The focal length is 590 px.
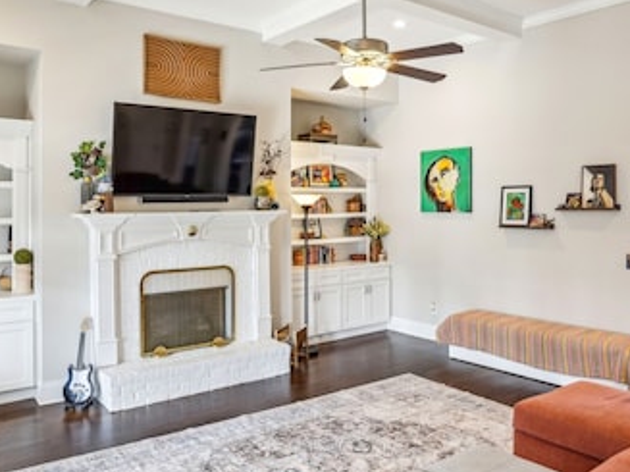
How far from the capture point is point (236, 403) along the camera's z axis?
474cm

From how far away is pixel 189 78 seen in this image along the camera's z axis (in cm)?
538

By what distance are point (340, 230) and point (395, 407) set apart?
317cm

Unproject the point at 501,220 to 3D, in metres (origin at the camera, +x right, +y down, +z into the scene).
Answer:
(1.89, -0.16, 5.91)

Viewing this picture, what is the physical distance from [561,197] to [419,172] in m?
1.78

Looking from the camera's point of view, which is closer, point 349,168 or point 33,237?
point 33,237

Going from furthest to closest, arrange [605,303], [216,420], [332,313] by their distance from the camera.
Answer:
[332,313] > [605,303] > [216,420]

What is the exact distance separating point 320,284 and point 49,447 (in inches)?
132

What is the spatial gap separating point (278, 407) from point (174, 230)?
1.77 meters

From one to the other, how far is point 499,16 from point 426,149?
1732 millimetres

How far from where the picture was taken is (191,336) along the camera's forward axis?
17.8 feet

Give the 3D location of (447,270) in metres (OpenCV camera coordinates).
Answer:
(1.48, 0.38, 6.52)

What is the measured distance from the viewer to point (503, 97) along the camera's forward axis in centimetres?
586

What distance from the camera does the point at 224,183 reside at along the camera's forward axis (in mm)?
5494

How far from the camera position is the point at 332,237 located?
7256mm

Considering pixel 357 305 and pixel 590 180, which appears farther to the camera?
pixel 357 305

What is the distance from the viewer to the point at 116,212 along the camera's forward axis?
4.90 metres

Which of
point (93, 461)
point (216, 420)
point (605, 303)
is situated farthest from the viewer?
point (605, 303)

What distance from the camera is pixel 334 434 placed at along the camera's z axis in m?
4.08

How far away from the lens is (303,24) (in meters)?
5.17

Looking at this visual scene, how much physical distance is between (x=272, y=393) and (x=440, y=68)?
3956mm

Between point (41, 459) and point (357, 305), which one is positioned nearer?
point (41, 459)

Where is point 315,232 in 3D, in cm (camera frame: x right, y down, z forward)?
(0, -5, 707)
